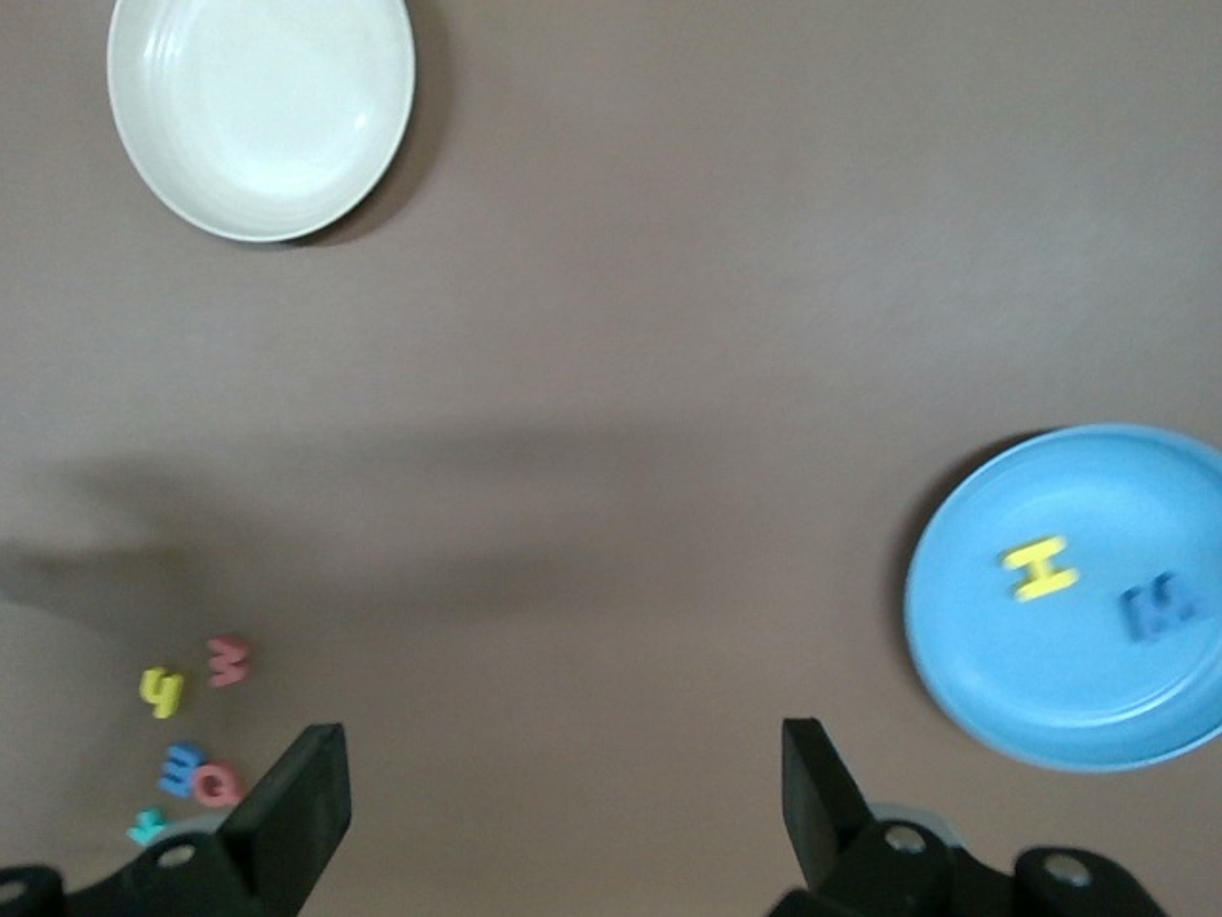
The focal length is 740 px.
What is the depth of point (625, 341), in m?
0.452
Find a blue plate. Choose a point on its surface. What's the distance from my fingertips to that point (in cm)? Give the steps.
Where the fingertips would meet: at (566, 730), depth ≈ 16.4 cm
Blue plate: at (1096, 673), depth ≈ 42.6 cm
Ahead = object depth - fingertip depth = 42.6 - 16.4 = 26.2 cm
Right of the fingertips ≈ 29.1 cm
Down from the fingertips ≈ 6.4 cm
Distance = sqrt(ahead^2 + right^2 + down^2) = sqrt(26.2^2 + 29.1^2 + 6.4^2) = 39.7 cm
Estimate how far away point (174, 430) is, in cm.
50.7
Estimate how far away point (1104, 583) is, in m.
0.420
